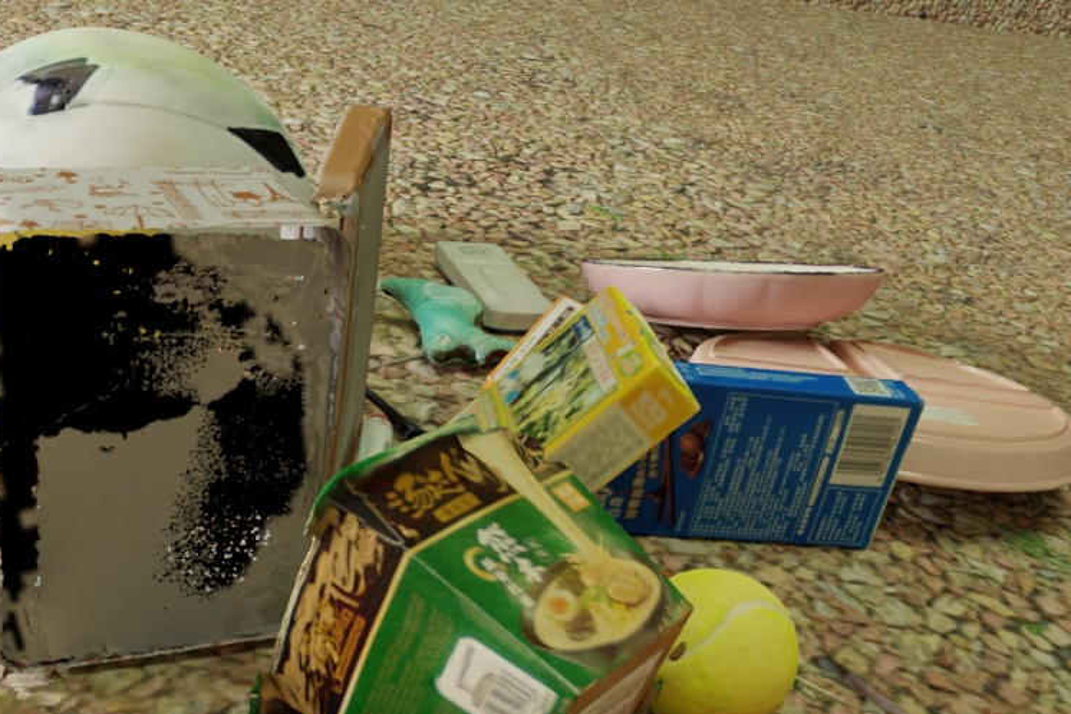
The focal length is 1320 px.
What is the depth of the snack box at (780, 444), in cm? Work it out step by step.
Endpoints: (596, 491), (880, 516)
True span ≈ 13.9 cm
Span in the image = √((880 − 596)² + (516 − 491)²) = 285 px
Distance = focal length × true span ÷ span in the image = 1320 × 13.9 ÷ 285 = 64.4 cm
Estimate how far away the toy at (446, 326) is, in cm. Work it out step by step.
Endpoints: (380, 285), (513, 345)
True span ≈ 9.1 cm
Span in the image = √((513 − 380)² + (345 − 285)²) = 146 px
Distance = focal length × true span ÷ span in the image = 1320 × 9.1 ÷ 146 = 82.3 cm
